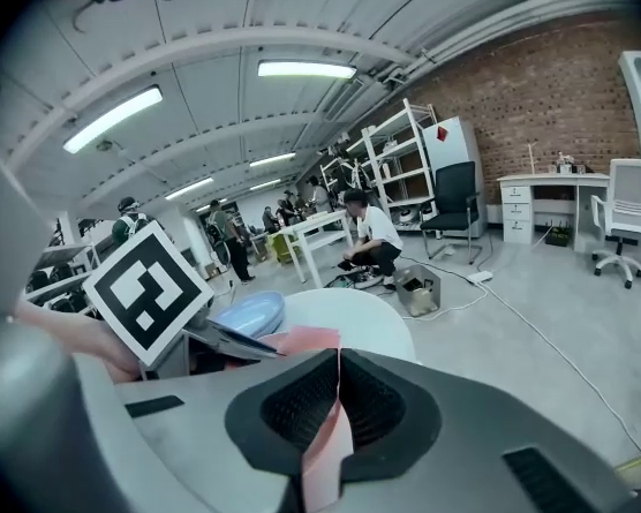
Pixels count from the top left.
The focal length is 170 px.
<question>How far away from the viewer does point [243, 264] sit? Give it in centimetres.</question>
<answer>331.7 centimetres.</answer>
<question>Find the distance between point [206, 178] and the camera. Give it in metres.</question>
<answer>3.593 metres.</answer>
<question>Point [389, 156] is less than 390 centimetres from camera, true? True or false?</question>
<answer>True.</answer>
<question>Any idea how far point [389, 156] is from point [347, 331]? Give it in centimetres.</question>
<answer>309.7 centimetres.</answer>
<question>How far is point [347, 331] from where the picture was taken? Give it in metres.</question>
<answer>0.291 metres.</answer>
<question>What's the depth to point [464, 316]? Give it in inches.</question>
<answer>34.3 inches.</answer>
